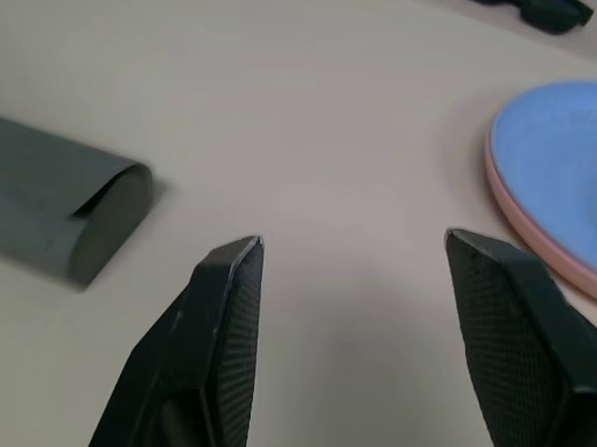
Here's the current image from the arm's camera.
Looking at this photo, what's the depth of the surface at (x=490, y=424)? The depth is 7.7 centimetres.
The surface at (x=505, y=171) is how far from the camera? I'd estimate 24.9 centimetres.
By what amount is the surface at (x=556, y=189) deeper than the surface at (x=139, y=375)? That's about 18.8 centimetres.
